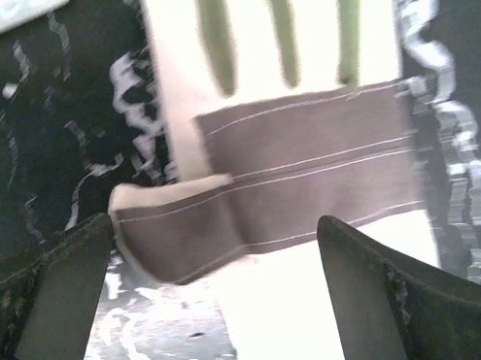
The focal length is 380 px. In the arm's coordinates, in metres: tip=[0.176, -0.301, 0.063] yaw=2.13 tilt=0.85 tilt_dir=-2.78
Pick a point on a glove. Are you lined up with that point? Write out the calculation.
Glove: pixel (272, 157)
Where the gripper would land if lowered vertically: (201, 213)
Error right in the picture ≈ 0.040 m
Error up in the picture ≈ 0.026 m
Picture right, in the arm's axes = (cos(yaw), sin(yaw)) = (cos(2.13), sin(2.13)) = (-0.531, 0.848)
Picture up, in the arm's axes = (-sin(yaw), cos(yaw)) = (-0.848, -0.531)
Move = error right * picture right + error up * picture up = 0.040 * (-0.531, 0.848) + 0.026 * (-0.848, -0.531) = (-0.043, 0.020) m
New position = tip + move = (0.176, -0.301) + (-0.043, 0.020) = (0.133, -0.281) m
Length of the move = sqrt((-0.043)^2 + 0.020^2) = 0.047 m
Lined up (within 0.02 m)? 0.047 >= 0.02, so no
